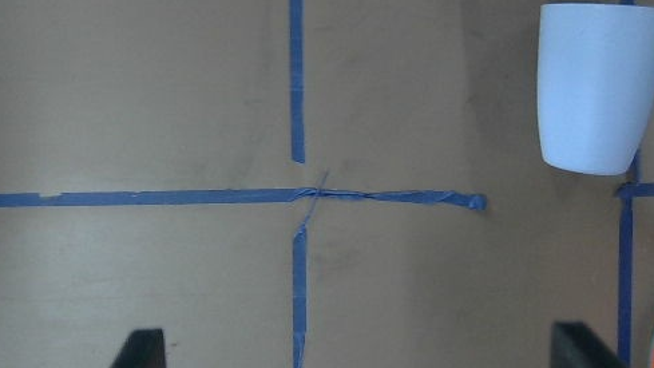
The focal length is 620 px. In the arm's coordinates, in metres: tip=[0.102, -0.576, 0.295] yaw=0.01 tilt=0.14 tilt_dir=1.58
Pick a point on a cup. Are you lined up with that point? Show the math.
Cup: at (601, 63)
Where the gripper would land: (328, 211)
Gap right in the picture ≈ 0.169 m
Gap up in the picture ≈ 0.095 m
Picture right, in the arm's axes = (cos(yaw), sin(yaw)) = (cos(0.01), sin(0.01)) = (1.000, 0.010)
Picture up, in the arm's axes = (-sin(yaw), cos(yaw)) = (-0.010, 1.000)
Move = gap right × picture right + gap up × picture up = 0.169 × (1.000, 0.010) + 0.095 × (-0.010, 1.000) = (0.168, 0.097) m
Goal = tip + move = (0.102, -0.576) + (0.168, 0.097) = (0.270, -0.479) m
Distance to move = √(0.168² + 0.097²) = 0.194 m
Lined up (within 0.02 m)? 0.194 ≥ 0.02, so no
